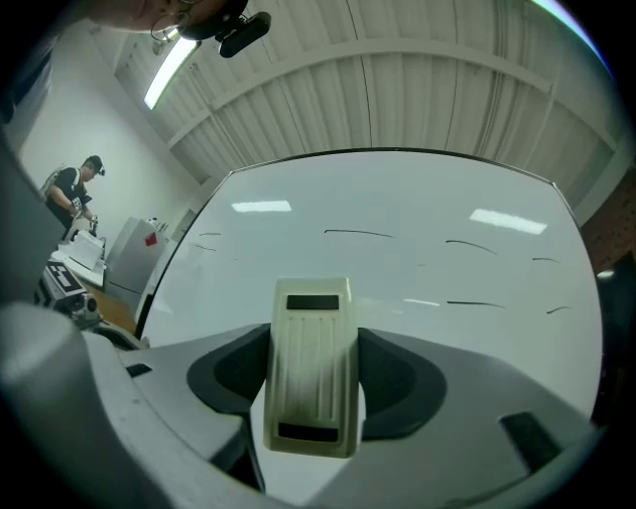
For this image, determine the depth of the point at (200, 185). No need to be exact. Tell me briefly.
Estimated at 89 in.
Looking at this photo, is the point at (245, 290) farther from the camera than the point at (240, 159)? Write 1 for yes and 0 for no.
0
Along the viewing direction, how far away is the point at (304, 236)? No need to be exact. Tell me briefly.
Roughly 10 in.
